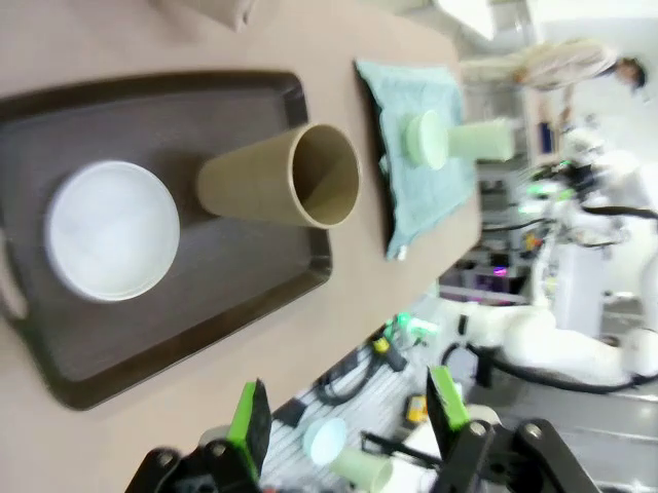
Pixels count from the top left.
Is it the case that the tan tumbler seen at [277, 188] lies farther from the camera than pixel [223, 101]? No.
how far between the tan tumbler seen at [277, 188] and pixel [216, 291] The 3D distance between the tan tumbler seen at [277, 188] and pixel [216, 291] comes to 20.6 cm.
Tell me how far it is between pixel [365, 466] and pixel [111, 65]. Pixel [111, 65] lies at a distance from pixel [365, 466] of about 104.7 cm.
